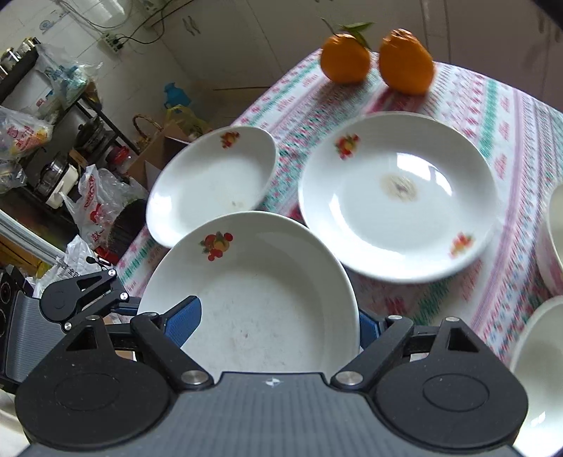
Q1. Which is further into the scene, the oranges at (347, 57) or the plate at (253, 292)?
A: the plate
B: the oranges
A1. B

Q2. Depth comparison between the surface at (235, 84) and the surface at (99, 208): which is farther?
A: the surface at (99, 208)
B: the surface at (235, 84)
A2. B

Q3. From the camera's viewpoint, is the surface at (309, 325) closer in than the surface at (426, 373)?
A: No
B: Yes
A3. A

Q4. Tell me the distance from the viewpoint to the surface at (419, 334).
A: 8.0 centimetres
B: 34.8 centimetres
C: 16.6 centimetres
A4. A

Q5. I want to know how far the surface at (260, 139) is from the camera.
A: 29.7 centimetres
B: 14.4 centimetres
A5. A

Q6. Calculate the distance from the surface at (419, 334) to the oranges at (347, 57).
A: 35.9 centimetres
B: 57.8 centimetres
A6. A

